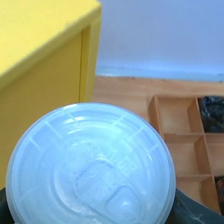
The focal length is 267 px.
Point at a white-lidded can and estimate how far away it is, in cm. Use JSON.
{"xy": [93, 157], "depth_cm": 10.2}
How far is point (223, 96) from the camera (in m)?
0.530
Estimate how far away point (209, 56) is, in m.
0.594
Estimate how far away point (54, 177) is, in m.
0.099
